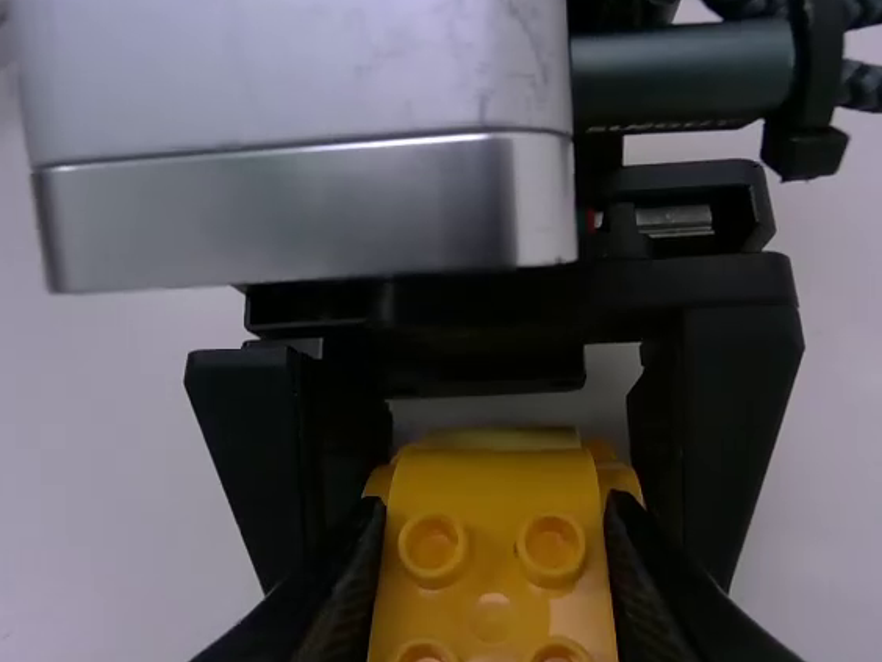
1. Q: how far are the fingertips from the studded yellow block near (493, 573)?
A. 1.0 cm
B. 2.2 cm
A
